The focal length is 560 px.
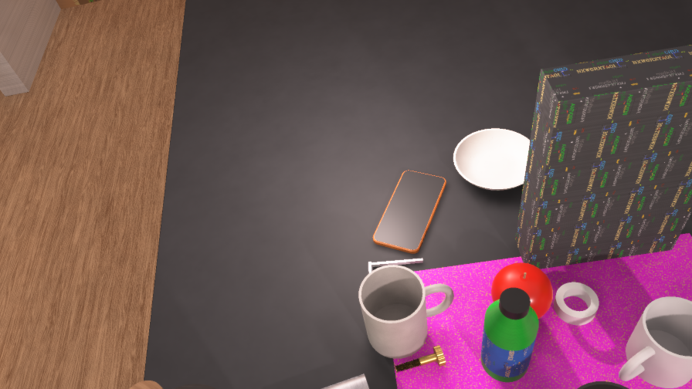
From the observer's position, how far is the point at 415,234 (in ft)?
2.64

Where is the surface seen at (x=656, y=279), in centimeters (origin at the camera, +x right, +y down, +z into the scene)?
(39.6, 10.9, 71.6)

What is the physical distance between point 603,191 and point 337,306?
1.184 ft

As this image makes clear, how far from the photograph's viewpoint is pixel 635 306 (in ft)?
2.29

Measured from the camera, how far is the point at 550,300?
2.198 ft

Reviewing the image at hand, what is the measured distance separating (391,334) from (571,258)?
10.65 inches

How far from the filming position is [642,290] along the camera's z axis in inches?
27.94

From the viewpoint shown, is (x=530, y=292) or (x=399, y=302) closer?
(x=530, y=292)

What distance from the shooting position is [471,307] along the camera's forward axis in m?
0.73

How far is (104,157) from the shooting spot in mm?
2108

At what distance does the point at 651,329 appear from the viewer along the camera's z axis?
671 millimetres

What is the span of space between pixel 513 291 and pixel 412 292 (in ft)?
0.50

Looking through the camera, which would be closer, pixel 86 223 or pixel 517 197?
pixel 517 197

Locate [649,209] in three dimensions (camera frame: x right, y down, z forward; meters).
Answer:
(0.361, 0.018, 0.669)

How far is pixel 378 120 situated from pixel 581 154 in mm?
451

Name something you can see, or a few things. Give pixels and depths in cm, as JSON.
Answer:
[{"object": "phone", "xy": [409, 211], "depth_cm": 83.3}, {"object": "bolt", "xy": [424, 360], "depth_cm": 67.3}, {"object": "mug", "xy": [670, 335], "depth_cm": 66.4}]

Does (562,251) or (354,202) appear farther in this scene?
(354,202)

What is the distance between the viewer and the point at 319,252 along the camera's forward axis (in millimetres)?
818
